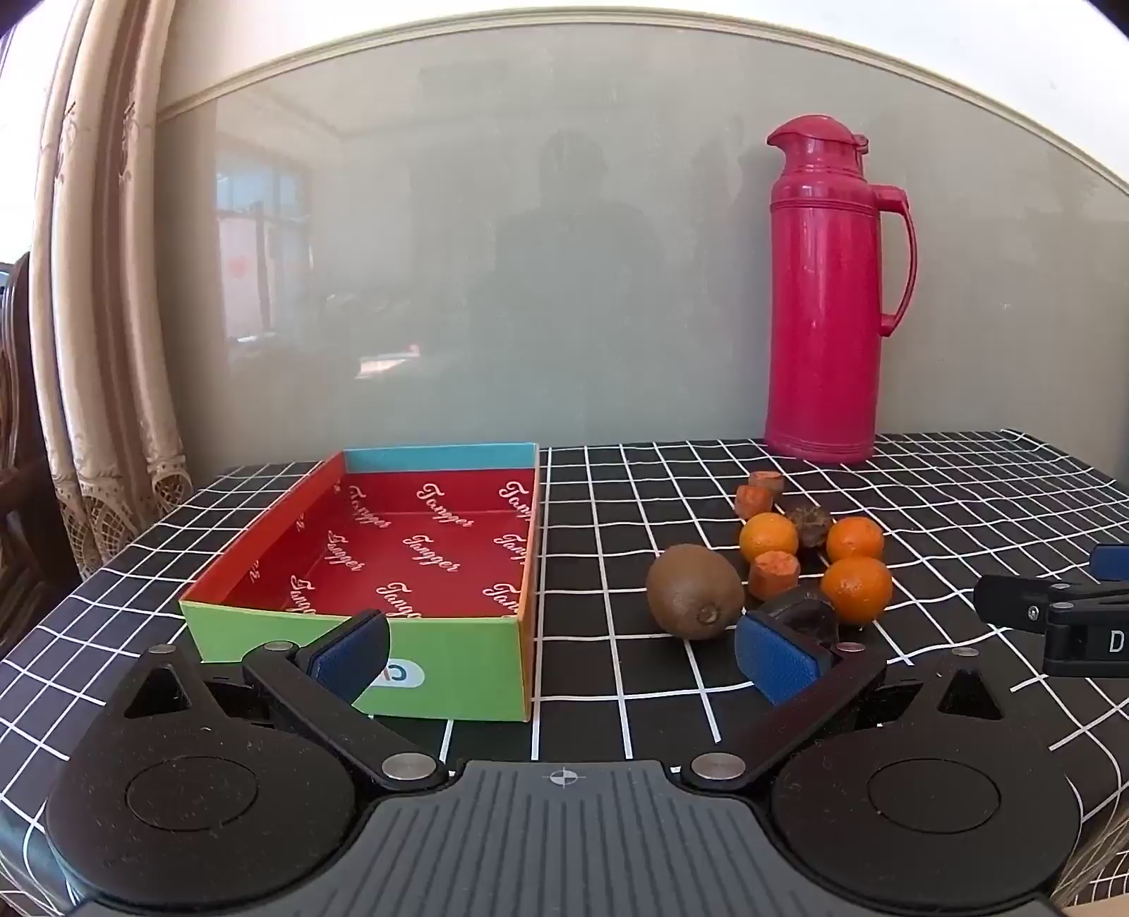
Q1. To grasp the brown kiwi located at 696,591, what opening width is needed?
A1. Approximately 2.0 inches.

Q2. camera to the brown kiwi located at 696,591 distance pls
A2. Approximately 9.8 inches.

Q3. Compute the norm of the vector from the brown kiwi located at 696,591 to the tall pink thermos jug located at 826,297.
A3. Approximately 15.0 inches.

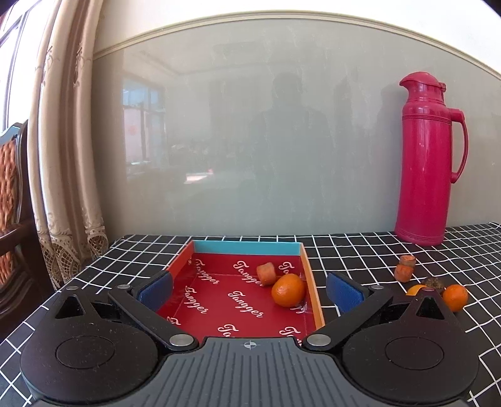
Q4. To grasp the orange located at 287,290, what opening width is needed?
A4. Approximately 1.6 inches.

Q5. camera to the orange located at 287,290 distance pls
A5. Approximately 10.3 inches.

